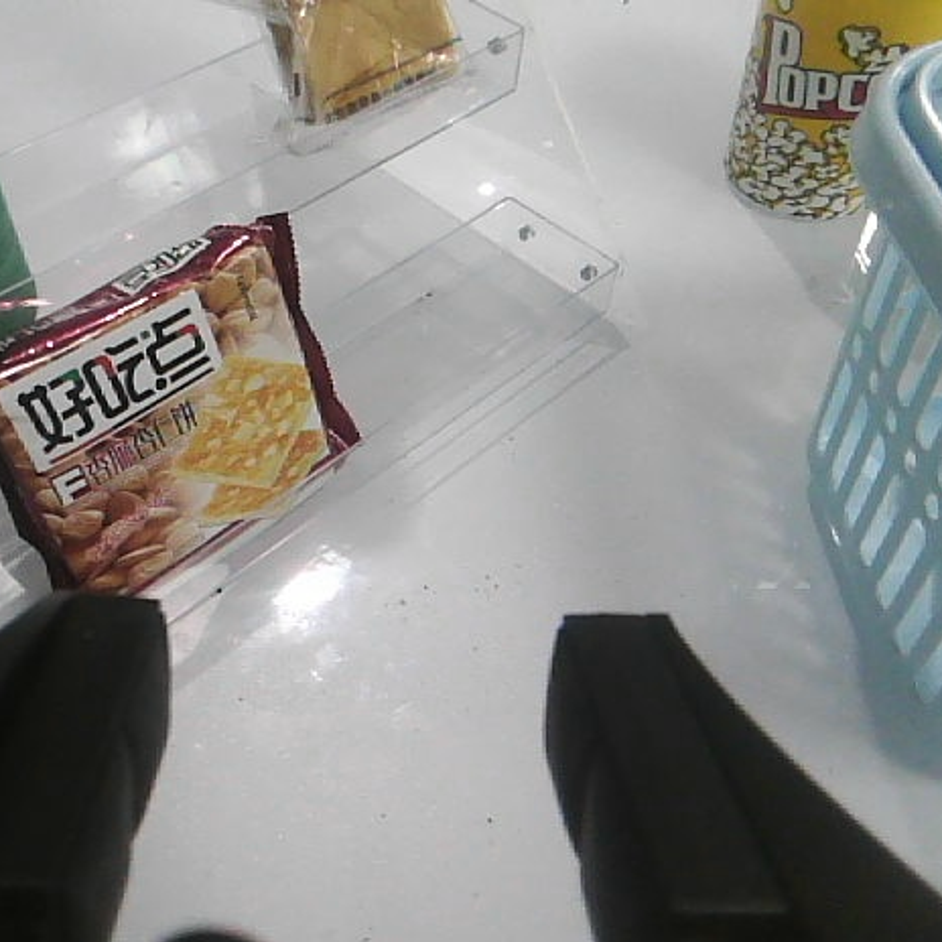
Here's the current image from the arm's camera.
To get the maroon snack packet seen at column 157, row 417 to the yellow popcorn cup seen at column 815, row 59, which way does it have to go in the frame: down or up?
Up.

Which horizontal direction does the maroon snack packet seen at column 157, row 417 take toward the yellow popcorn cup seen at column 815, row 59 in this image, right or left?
Right.

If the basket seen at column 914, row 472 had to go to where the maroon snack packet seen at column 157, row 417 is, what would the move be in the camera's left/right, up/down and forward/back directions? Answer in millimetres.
Left: 269 millimeters, up: 20 millimeters, forward: 23 millimeters.

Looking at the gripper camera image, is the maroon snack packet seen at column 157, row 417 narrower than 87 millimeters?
No.

